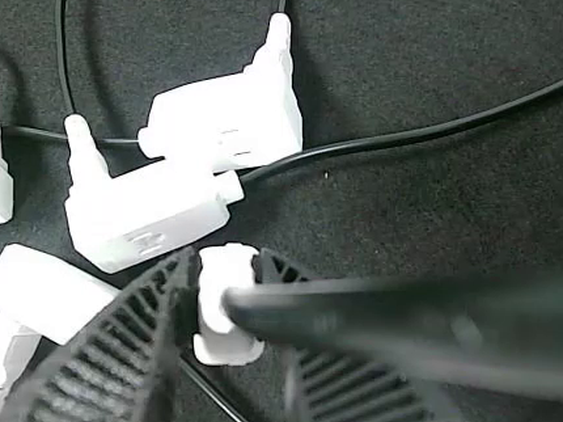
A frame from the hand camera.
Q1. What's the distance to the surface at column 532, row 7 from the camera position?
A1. 0.205 m.

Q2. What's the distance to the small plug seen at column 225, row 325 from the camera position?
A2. 0.119 m.

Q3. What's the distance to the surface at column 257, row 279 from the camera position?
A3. 0.124 m.

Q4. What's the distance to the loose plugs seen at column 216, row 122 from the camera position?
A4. 0.194 m.

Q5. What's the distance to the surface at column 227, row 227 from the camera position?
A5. 0.207 m.

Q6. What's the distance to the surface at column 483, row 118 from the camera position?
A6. 0.195 m.

